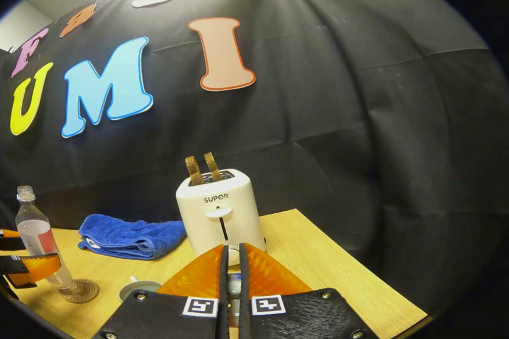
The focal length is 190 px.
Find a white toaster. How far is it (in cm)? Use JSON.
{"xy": [218, 208], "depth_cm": 27.2}
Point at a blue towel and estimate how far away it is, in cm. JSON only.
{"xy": [140, 239], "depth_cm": 34.9}
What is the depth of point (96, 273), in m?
0.265
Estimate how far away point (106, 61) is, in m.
0.463
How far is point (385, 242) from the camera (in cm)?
34.0
